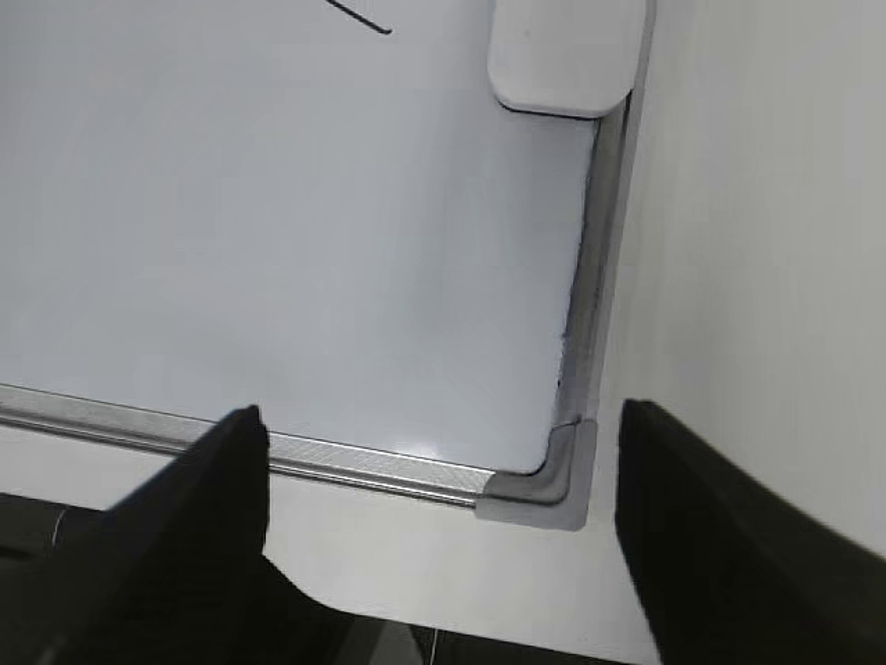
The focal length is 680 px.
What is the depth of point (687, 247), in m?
0.31
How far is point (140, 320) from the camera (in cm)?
31.5
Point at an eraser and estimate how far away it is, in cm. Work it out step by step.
Position in the image: (559, 56)
Opposite edges: (487, 59), (637, 59)
Size in the image = 637 - 487 = 150 px
Physical size ≈ 6.5 cm
Depth = focal length * physical size / size in the image = 680 * 6.5 / 150 = 29.5 cm
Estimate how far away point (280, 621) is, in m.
0.31
